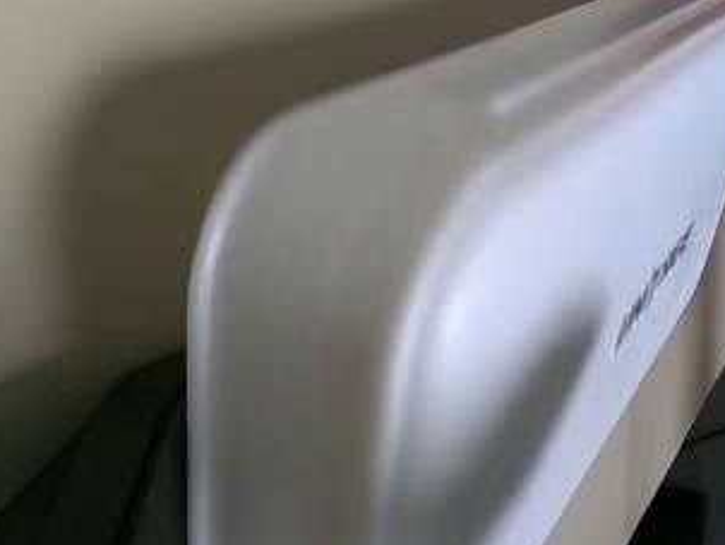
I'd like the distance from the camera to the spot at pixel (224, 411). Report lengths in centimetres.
9.3 cm

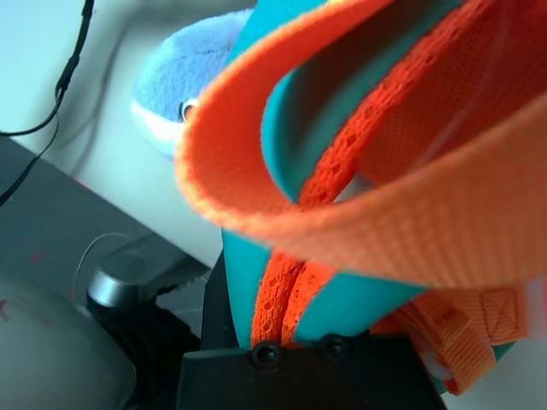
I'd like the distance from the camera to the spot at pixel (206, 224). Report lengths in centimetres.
36.3 cm

